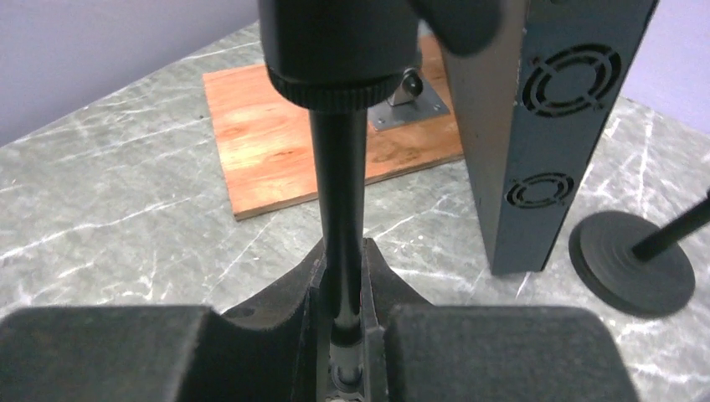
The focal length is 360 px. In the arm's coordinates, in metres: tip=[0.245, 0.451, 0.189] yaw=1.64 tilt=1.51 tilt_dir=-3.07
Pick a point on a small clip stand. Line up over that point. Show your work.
Small clip stand: pixel (630, 260)
Going straight down, the gripper lands at: (346, 354)
Error right in the picture ~ 0.263 m
Error up in the picture ~ 0.083 m
Picture right, in the arm's axes = (cos(yaw), sin(yaw)) = (cos(1.64), sin(1.64)) = (-0.069, 0.998)
Picture up, in the arm's axes = (-sin(yaw), cos(yaw)) = (-0.998, -0.069)
Move = error right * picture right + error up * picture up = 0.263 * (-0.069, 0.998) + 0.083 * (-0.998, -0.069) = (-0.101, 0.257) m
New position = tip + move = (0.245, 0.451) + (-0.101, 0.257) = (0.144, 0.708) m
Distance to move = sqrt((-0.101)**2 + 0.257**2) = 0.276 m
Already lined up (within 0.02 m)? 0.276 >= 0.02, so no
